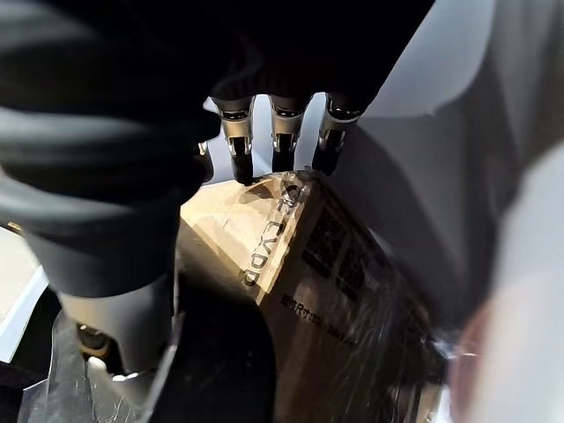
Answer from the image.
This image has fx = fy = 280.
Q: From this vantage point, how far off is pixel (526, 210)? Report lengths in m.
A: About 0.163 metres.
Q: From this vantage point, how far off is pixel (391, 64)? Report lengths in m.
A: About 0.078 metres.
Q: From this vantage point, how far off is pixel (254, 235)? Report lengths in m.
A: About 0.137 metres.
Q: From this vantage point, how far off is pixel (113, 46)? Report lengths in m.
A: About 0.041 metres.
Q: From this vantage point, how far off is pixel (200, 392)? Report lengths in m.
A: About 0.070 metres.
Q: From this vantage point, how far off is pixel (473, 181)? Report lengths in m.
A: About 0.179 metres.
